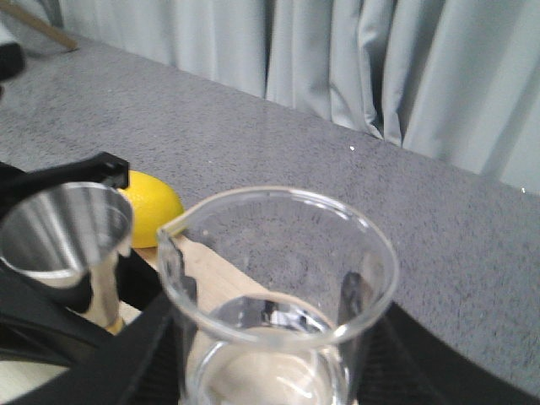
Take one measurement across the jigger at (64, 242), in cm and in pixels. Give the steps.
True size ≈ 4.7 cm
Endpoints: (57, 302), (71, 183)
Apparent size = √((71 - 57)² + (302 - 183)²) = 120 px
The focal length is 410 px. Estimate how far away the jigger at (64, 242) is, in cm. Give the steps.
Depth = focal length · true size / apparent size = 410 · 4.7 / 120 = 16.1 cm
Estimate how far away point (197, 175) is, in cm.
49.1
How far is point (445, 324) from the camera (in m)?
0.35
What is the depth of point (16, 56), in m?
0.18
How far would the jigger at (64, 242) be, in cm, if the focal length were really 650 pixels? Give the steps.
Depth = focal length · true size / apparent size = 650 · 4.7 / 120 = 25.5 cm
